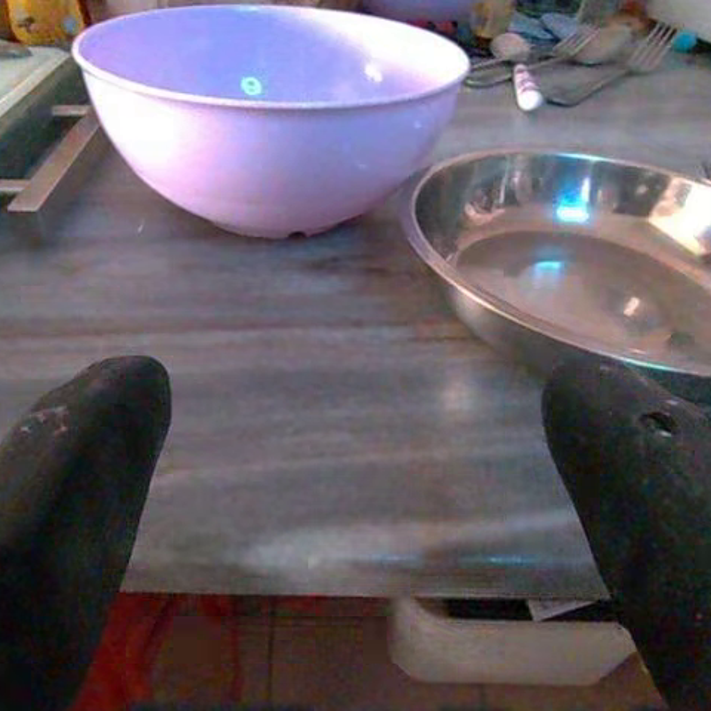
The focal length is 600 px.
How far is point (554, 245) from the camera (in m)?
0.235
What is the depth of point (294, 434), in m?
0.160
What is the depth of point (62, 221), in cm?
23.8
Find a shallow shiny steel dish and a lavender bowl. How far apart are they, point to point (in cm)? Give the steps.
Shallow shiny steel dish: pixel (563, 255), depth ≈ 23.3 cm
Lavender bowl: pixel (274, 119), depth ≈ 16.9 cm
Gap across the image ≈ 11.0 cm
Depth gap = 23.3 − 16.9 = 6.4 cm
Straight-line distance = √(gap across the image² + depth gap²) = √(11.0² + 6.4²) = 12.7 cm
